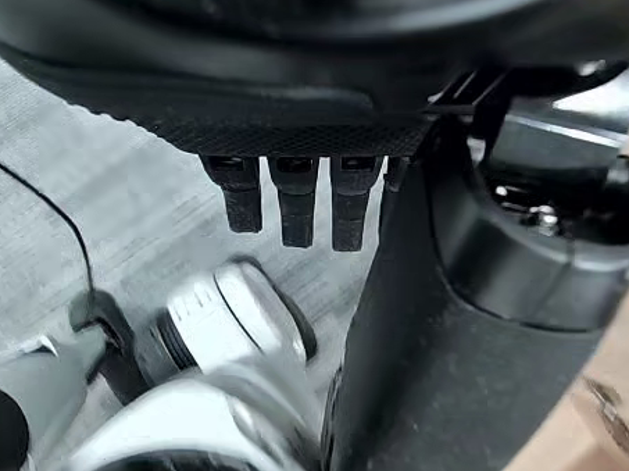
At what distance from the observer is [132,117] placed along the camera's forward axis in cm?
7.3

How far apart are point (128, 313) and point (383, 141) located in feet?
1.998

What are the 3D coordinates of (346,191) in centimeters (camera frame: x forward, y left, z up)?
(15.3, -1.2, 1.6)

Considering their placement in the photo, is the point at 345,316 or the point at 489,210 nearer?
the point at 489,210

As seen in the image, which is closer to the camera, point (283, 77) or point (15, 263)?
point (283, 77)

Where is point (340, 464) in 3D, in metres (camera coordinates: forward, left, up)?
(0.098, -0.006, -0.053)

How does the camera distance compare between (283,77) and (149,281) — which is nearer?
(283,77)

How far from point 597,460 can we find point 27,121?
0.942m

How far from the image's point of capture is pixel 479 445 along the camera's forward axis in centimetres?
7.6

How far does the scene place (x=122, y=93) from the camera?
0.206ft

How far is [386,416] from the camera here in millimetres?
80

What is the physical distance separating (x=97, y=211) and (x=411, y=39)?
0.635 m

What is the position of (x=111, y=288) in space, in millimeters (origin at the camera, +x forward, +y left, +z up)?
(604, 286, -75)

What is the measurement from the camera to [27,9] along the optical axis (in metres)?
0.051

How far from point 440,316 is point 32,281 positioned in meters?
0.673

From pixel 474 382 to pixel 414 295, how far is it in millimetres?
17

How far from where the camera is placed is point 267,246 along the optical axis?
2.039 feet

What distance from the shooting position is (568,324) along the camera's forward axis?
0.189ft

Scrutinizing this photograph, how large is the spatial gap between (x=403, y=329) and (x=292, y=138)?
4.2 centimetres

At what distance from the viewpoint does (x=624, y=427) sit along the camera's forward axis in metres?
0.512

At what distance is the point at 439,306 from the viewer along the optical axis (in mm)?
63
